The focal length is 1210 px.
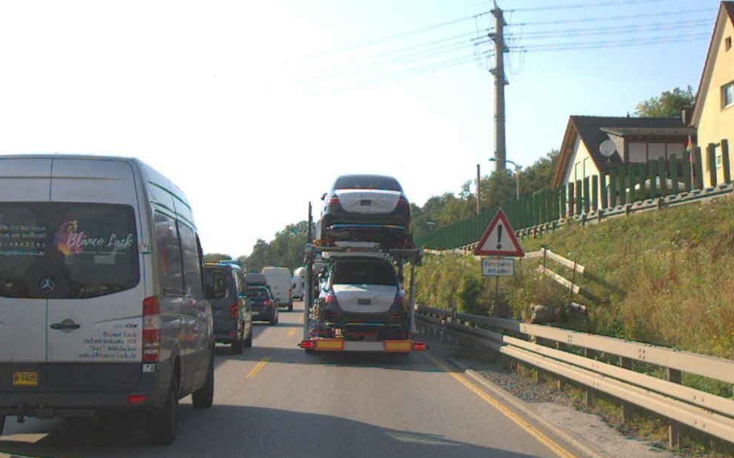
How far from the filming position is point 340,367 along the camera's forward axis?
2324cm

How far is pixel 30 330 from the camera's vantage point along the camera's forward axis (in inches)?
397

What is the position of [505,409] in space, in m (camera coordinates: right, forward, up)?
(1.75, 15.27, -2.18)

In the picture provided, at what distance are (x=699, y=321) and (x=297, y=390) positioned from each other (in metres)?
6.92

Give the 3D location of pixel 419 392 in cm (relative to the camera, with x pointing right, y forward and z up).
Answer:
(77, 1794, -232)

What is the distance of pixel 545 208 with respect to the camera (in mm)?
46674

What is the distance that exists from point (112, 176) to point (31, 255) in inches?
36.8

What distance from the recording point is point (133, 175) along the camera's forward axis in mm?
10351

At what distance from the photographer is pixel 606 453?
1089 cm

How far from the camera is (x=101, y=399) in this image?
1015cm

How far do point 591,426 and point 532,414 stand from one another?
6.10 feet

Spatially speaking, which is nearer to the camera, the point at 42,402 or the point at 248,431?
the point at 42,402

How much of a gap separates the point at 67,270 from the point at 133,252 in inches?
22.7

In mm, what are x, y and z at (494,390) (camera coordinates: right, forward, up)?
(1934, 18230, -2319)

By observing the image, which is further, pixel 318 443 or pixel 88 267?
pixel 318 443

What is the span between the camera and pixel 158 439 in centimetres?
1104

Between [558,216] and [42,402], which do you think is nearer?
[42,402]

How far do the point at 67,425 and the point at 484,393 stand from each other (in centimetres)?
792

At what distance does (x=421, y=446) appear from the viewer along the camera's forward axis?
11718 millimetres

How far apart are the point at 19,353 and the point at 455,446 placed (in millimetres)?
4194

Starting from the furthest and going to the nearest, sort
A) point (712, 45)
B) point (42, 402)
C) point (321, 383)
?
point (712, 45) > point (321, 383) > point (42, 402)

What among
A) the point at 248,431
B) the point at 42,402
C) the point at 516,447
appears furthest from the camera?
the point at 248,431

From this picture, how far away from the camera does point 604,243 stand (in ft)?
123
